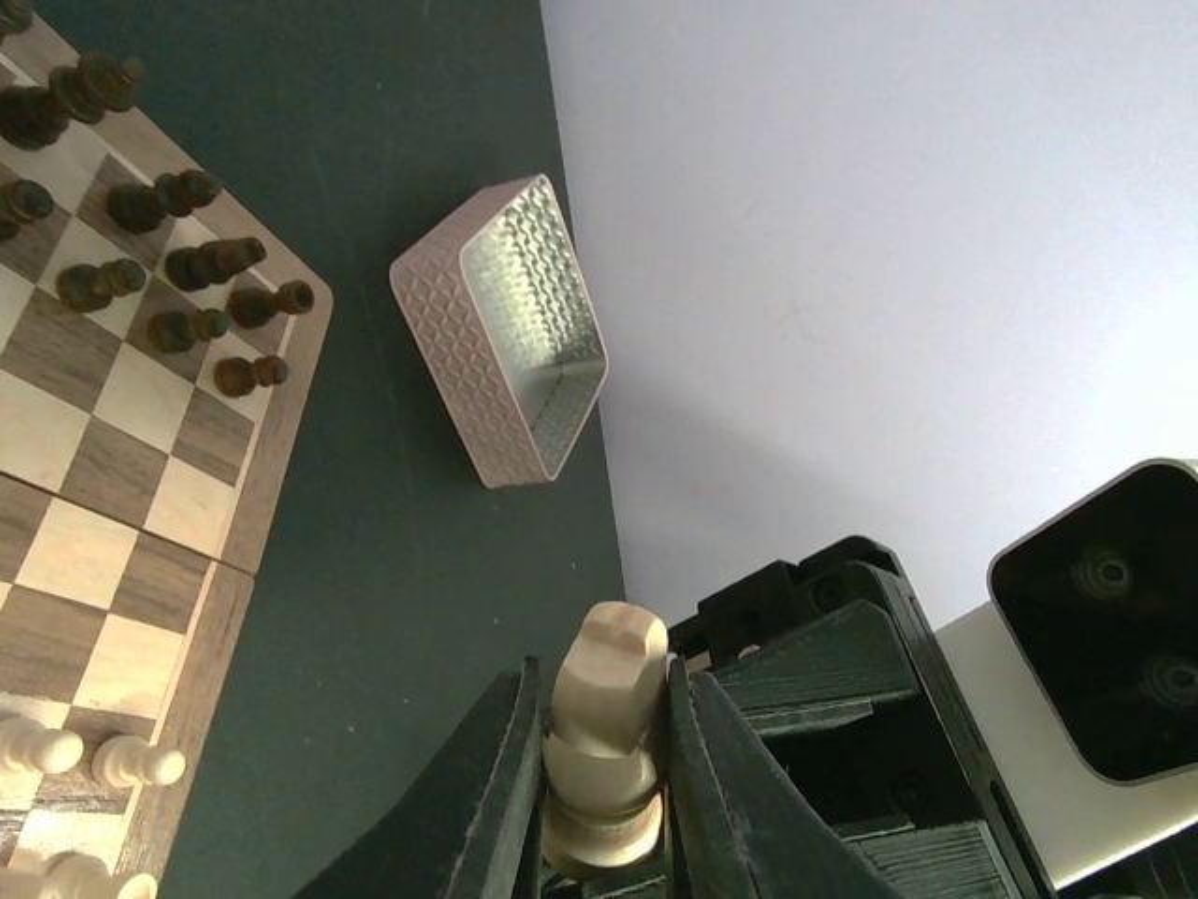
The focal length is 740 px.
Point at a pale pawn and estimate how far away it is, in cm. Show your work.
Position in the image: (126, 759)
Endpoints: (92, 762), (183, 758)
Span in pixels = sqrt((183 - 92)^2 + (762 - 758)^2) = 91 px
Actual span ≈ 3.0 cm
Depth = focal length * actual span / span in pixels = 740 * 3.0 / 91 = 24.4 cm
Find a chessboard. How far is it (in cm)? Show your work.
Position in the image: (139, 476)
Endpoints: (166, 139), (166, 860)
Span in pixels = 860 - 139 = 721 px
Actual span ≈ 26.3 cm
Depth = focal length * actual span / span in pixels = 740 * 26.3 / 721 = 27.0 cm
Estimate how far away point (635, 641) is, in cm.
8.5
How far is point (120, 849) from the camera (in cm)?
23.8
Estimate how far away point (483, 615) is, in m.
0.506
